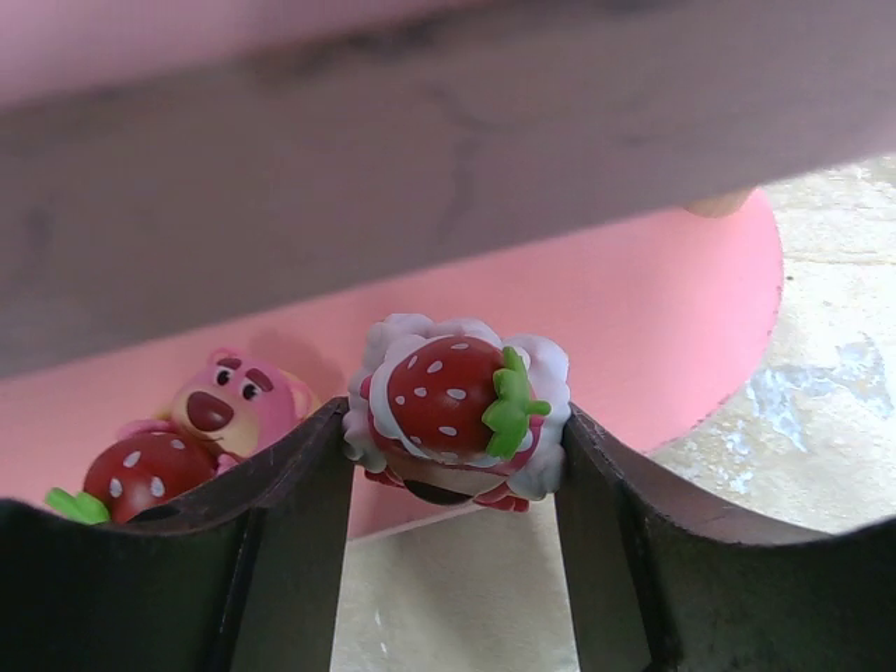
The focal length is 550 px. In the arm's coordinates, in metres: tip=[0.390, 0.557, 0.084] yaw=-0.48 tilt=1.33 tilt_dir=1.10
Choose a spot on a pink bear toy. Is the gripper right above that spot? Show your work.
Pink bear toy: pixel (241, 405)
Spot straight below the gripper: (453, 410)
Error right in the picture ≈ -0.057 m
Error up in the picture ≈ 0.001 m
Picture right, in the arm's axes = (cos(yaw), sin(yaw)) = (cos(-0.48), sin(-0.48)) = (0.887, -0.462)
Picture up, in the arm's axes = (-sin(yaw), cos(yaw)) = (0.462, 0.887)
Move = error right × picture right + error up × picture up = -0.057 × (0.887, -0.462) + 0.001 × (0.462, 0.887) = (-0.050, 0.027) m
Goal = tip + move = (0.390, 0.557) + (-0.050, 0.027) = (0.340, 0.584) m
Length of the move = √((-0.050)² + 0.027²) = 0.057 m
Lined up (within 0.02 m)? 0.057 ≥ 0.02, so no
